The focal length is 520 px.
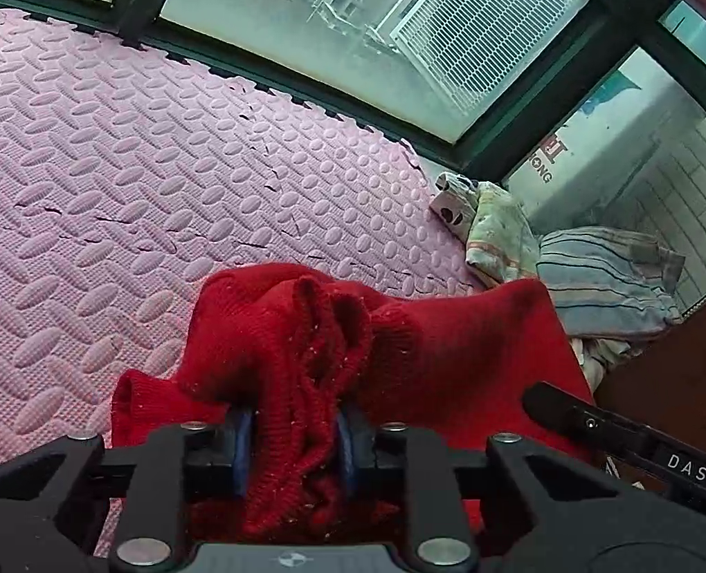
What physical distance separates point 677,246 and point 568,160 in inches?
15.95

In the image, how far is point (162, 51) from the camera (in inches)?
19.94

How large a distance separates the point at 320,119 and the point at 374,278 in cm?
26.4

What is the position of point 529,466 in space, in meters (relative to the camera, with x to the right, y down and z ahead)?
(0.034, 0.033, 0.088)

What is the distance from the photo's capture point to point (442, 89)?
780 mm

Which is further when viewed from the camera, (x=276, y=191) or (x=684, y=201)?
(x=684, y=201)

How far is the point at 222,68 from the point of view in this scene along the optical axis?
0.567 meters

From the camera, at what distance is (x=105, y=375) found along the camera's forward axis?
0.825ft

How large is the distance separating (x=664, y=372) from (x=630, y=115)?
2.082 ft

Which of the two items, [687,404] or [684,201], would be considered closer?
[687,404]

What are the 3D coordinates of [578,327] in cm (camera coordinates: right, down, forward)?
(28.7, 5.2, 60.9)

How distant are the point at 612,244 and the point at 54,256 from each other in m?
0.700

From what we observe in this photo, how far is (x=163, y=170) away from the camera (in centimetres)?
38.3

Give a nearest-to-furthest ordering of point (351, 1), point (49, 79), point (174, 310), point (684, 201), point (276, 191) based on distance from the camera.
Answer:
point (174, 310) < point (49, 79) < point (276, 191) < point (351, 1) < point (684, 201)

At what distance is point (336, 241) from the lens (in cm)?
47.4

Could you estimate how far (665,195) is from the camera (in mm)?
1144

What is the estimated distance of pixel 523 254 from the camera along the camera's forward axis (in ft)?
2.183
